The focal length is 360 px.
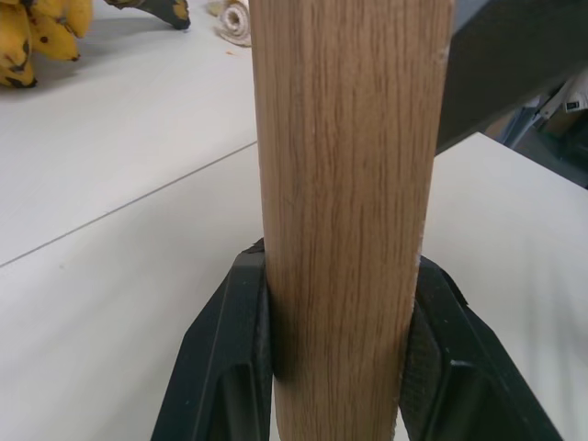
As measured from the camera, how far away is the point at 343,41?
0.190 feet

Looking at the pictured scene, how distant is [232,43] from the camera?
56.8cm

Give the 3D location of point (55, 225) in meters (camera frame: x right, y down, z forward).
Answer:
(-0.160, 0.003, 0.241)

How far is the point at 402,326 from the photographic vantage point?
0.071m

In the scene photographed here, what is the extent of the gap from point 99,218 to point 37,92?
0.179 meters

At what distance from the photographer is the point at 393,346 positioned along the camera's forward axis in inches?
2.86

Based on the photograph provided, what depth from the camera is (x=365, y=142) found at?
0.062m

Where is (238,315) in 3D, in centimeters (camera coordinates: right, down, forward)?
(-1.0, 1.7, 6.6)

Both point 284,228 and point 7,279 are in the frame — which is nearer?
point 284,228

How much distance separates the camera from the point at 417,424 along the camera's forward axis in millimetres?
66

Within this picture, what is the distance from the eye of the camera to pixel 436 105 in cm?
6.3

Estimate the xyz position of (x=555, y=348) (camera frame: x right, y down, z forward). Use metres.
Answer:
(0.206, 0.101, 0.283)

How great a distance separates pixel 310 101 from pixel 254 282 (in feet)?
0.123

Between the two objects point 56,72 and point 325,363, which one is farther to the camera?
point 56,72

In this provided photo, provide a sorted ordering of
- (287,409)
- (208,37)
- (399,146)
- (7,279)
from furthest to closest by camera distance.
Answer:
1. (208,37)
2. (7,279)
3. (287,409)
4. (399,146)

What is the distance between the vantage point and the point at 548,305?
32.0cm

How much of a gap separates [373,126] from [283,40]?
0.021 meters

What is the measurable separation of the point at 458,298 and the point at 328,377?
0.031 m

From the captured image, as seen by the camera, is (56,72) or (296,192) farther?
(56,72)

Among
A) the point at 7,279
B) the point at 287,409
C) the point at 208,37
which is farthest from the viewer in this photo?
the point at 208,37

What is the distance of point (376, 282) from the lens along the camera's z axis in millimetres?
67

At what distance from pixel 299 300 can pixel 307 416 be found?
3.2cm
